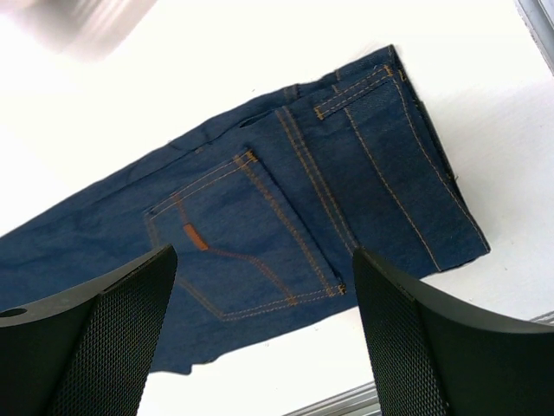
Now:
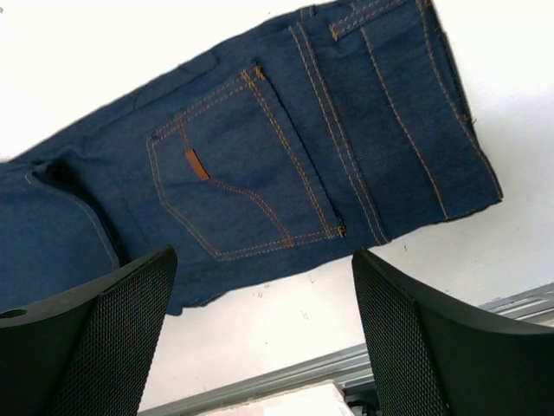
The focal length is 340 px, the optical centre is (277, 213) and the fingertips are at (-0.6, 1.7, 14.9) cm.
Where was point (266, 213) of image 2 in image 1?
[267, 275]
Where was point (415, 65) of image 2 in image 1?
[397, 135]
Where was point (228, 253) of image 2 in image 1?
[232, 313]
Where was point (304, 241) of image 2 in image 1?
[306, 299]
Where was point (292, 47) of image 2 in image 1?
[280, 132]
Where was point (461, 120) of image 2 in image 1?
[446, 182]
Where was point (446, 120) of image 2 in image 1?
[431, 184]
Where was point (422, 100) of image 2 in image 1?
[408, 167]
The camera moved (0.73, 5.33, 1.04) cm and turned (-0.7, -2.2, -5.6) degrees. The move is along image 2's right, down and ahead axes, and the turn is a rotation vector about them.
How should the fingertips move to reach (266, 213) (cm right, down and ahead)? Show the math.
Match in image 1: (267, 275)
Lens distortion: small
With the camera's turn undone = (267, 275) rotated by (0.7, 2.2, 5.6) degrees = (274, 270)
Shift in y = 270 − 213 = 57 px
Pixels from centre = 270 − 213 = 57 px
Depth = (focal length × move down − pixels from centre × move ahead) ÷ shift = (340 × 5.33 − 57 × 1.04) ÷ 57 = (1812.2 − 59.28) ÷ 57 = 1752.92 ÷ 57 = 30.8 cm
Right of the camera = (x − centre x) × depth ÷ focal length = (266 − 277) × 30.8 ÷ 340 = -1.0 cm
Down from the camera = (y − centre y) × depth ÷ focal length = (213 − 213) × 30.8 ÷ 340 = 0.0 cm
From the fingertips = (right, down, depth) − fingertips = (-1.0, 0.0, 30.8) − (-0.6, 1.7, 14.9) = (-0.4, -1.7, 15.9) cm
Between the fingers? no
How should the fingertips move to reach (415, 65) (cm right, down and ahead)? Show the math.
Match in image 1: (397, 135)
Lens distortion: small
With the camera's turn undone = (397, 135) rotated by (0.7, 2.2, 5.6) degrees = (420, 142)
Shift in y = 142 − 65 = 77 px
Pixels from centre = 142 − 213 = -71 px
Depth = (focal length × move down − pixels from centre × move ahead) ÷ shift = (340 × 5.33 − (-71) × 1.04) ÷ 77 = (1812.2 − (-73.84)) ÷ 77 = 1886.04 ÷ 77 = 24.5 cm
Right of the camera = (x − centre x) × depth ÷ focal length = (415 − 277) × 24.5 ÷ 340 = 9.9 cm
Down from the camera = (y − centre y) × depth ÷ focal length = (65 − 213) × 24.5 ÷ 340 = -10.7 cm
From the fingertips = (right, down, depth) − fingertips = (9.9, -10.7, 24.5) − (-0.6, 1.7, 14.9) = (10.5, -12.4, 9.6) cm
Between the fingers? no
